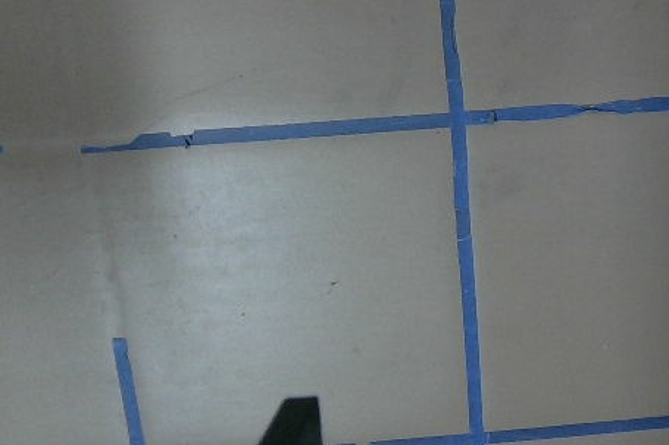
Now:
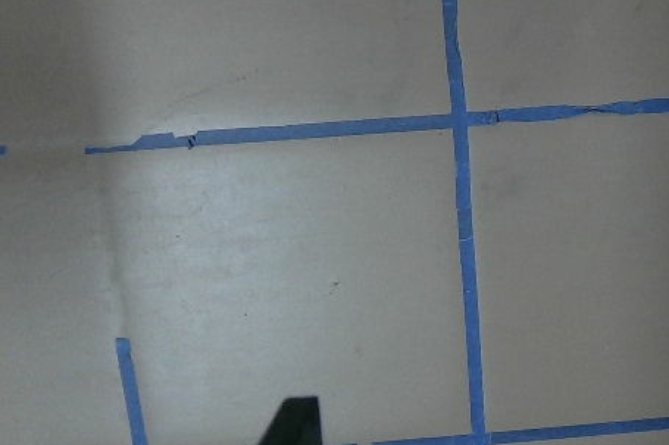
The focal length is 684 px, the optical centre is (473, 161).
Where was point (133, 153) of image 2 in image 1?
[130, 152]
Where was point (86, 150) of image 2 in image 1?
[82, 150]
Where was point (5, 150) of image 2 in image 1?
[2, 150]
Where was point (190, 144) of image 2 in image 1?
[187, 144]
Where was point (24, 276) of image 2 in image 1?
[21, 277]
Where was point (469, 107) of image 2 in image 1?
[467, 106]
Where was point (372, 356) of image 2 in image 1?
[370, 355]
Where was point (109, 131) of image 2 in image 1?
[106, 130]
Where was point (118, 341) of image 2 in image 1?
[115, 341]
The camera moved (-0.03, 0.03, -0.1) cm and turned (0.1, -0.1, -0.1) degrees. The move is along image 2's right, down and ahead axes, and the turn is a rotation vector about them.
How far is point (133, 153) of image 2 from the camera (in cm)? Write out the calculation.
In image 1: (130, 152)
Lens distortion: small
Corrected for the turn = (130, 152) rotated by (-0.1, 0.1, 0.1) degrees = (132, 153)
Shift in x = 132 − 133 = -1 px, too small to triangulate
Depth by eye ≈ 45.6 cm
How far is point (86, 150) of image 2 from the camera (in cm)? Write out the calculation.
In image 1: (82, 150)
Lens distortion: small
Corrected for the turn = (82, 150) rotated by (-0.1, 0.1, 0.1) degrees = (84, 151)
Shift in x = 84 − 86 = -2 px, too small to triangulate
Depth by eye ≈ 45.4 cm
